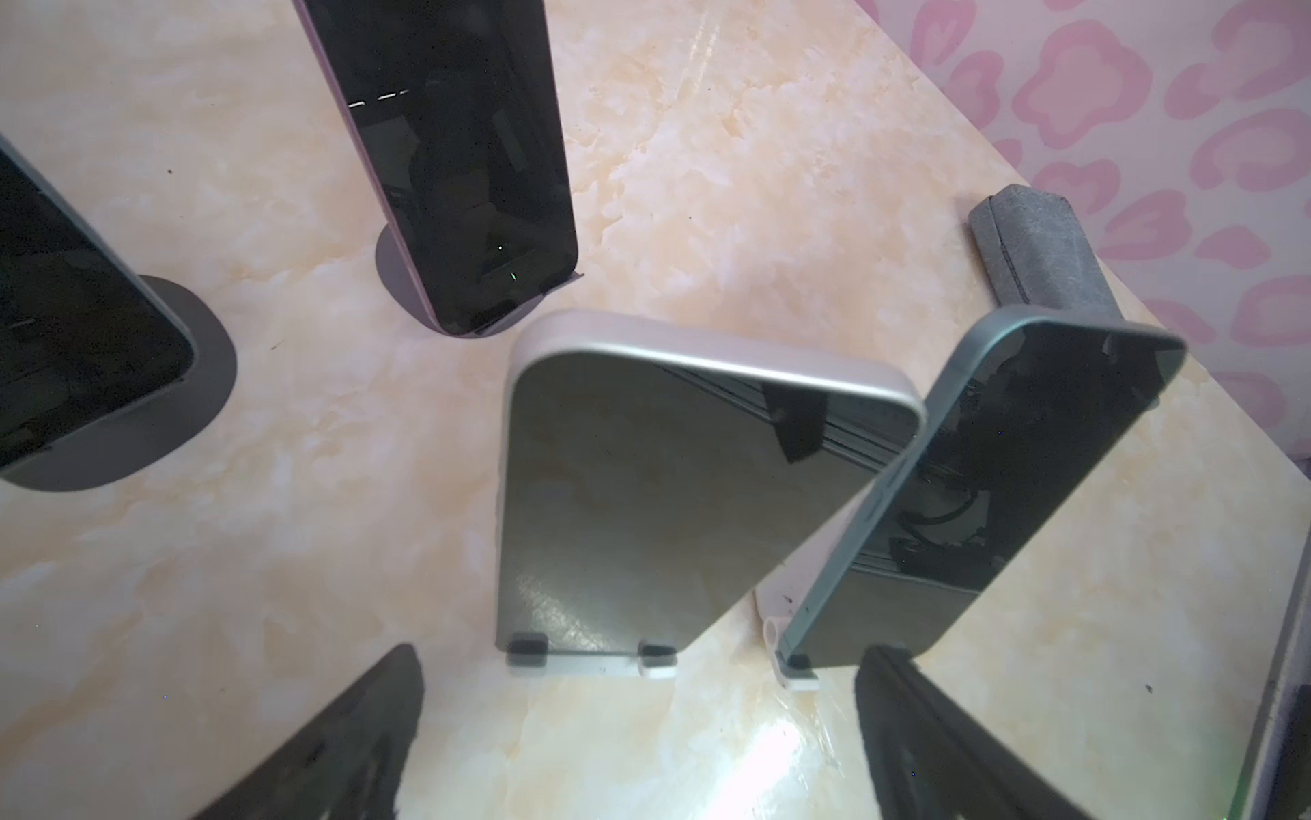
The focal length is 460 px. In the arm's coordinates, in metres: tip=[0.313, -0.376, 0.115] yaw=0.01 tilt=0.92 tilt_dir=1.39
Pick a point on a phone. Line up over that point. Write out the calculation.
Phone: at (1049, 380)
Going straight down, the gripper lands at: (578, 657)
Error right in the image ≈ 0.105 m
Error up in the image ≈ 0.062 m
Image right, in the arm's axes = (cos(yaw), sin(yaw)) = (cos(0.01), sin(0.01)) = (1.000, 0.010)
Image up, in the arm's axes = (-sin(yaw), cos(yaw)) = (-0.010, 1.000)
Move = error right · image right + error up · image up = 0.105 · (1.000, 0.010) + 0.062 · (-0.010, 1.000) = (0.104, 0.063) m
New position = tip + move = (0.313, -0.376) + (0.104, 0.063) = (0.417, -0.313) m
Distance to move = √(0.104² + 0.063²) = 0.122 m
Lined up to begin with (within 0.02 m)? 0.122 ≥ 0.02, so no
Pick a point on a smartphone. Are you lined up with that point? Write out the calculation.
Smartphone: at (439, 72)
Going straight down, the gripper lands at: (578, 657)
Error right in the image ≈ -0.061 m
Error up in the image ≈ 0.151 m
Image right, in the arm's axes = (cos(yaw), sin(yaw)) = (cos(0.01), sin(0.01)) = (1.000, 0.010)
Image up, in the arm's axes = (-sin(yaw), cos(yaw)) = (-0.010, 1.000)
Move = error right · image right + error up · image up = -0.061 · (1.000, 0.010) + 0.151 · (-0.010, 1.000) = (-0.063, 0.150) m
New position = tip + move = (0.313, -0.376) + (-0.063, 0.150) = (0.250, -0.226) m
Distance to move = √((-0.063)² + 0.150²) = 0.163 m
Lined up (within 0.02 m)? 0.163 ≥ 0.02, so no
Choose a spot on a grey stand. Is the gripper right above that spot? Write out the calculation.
Grey stand: at (125, 442)
Going straight down, the gripper lands at: (578, 657)
Error right in the image ≈ -0.174 m
Error up in the image ≈ 0.070 m
Image right, in the arm's axes = (cos(yaw), sin(yaw)) = (cos(0.01), sin(0.01)) = (1.000, 0.010)
Image up, in the arm's axes = (-sin(yaw), cos(yaw)) = (-0.010, 1.000)
Move = error right · image right + error up · image up = -0.174 · (1.000, 0.010) + 0.070 · (-0.010, 1.000) = (-0.175, 0.068) m
New position = tip + move = (0.313, -0.376) + (-0.175, 0.068) = (0.138, -0.308) m
Distance to move = √((-0.175)² + 0.068²) = 0.188 m
Lined up (within 0.02 m)? 0.188 ≥ 0.02, so no
